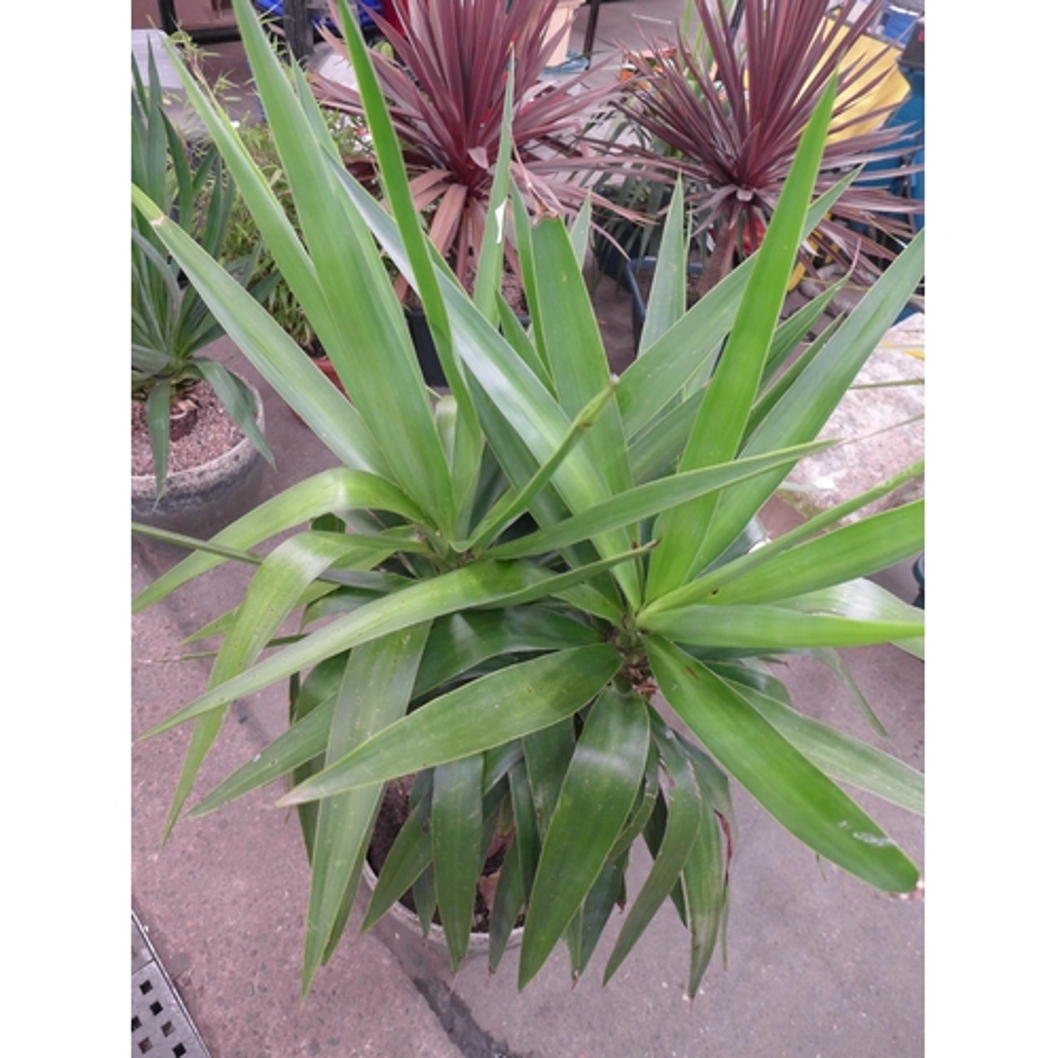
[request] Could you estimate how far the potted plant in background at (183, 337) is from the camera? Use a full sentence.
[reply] The potted plant in background at (183, 337) appears at a camera distance of 65in.
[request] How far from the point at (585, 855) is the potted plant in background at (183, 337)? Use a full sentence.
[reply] The segment joining the potted plant in background at (183, 337) and the point at (585, 855) has a length of 43in.
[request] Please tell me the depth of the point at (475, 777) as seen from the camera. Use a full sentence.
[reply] In this image, the depth of the point at (475, 777) is roughly 43in.
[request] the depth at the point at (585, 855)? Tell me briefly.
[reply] The depth of the point at (585, 855) is 39in.
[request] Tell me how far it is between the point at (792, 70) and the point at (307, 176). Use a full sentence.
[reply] A straight line from the point at (792, 70) to the point at (307, 176) would be 40in long.
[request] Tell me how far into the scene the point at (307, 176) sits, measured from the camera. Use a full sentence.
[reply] Judging by eye, the point at (307, 176) is 37in from the camera.
